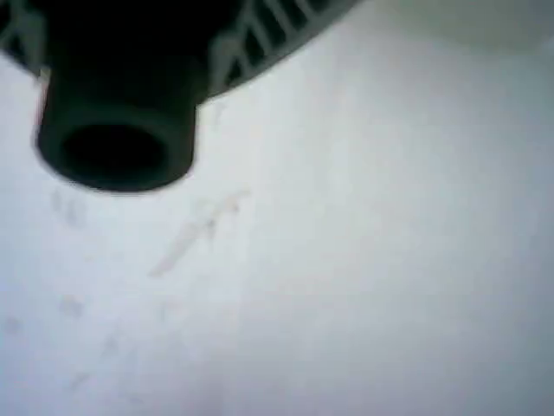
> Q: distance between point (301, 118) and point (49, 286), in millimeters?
173 mm
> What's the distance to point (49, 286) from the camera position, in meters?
0.226 m
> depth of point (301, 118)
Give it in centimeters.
21.4 cm
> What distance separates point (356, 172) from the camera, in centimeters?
22.3 cm
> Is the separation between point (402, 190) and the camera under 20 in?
yes
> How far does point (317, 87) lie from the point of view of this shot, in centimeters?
21.1 cm
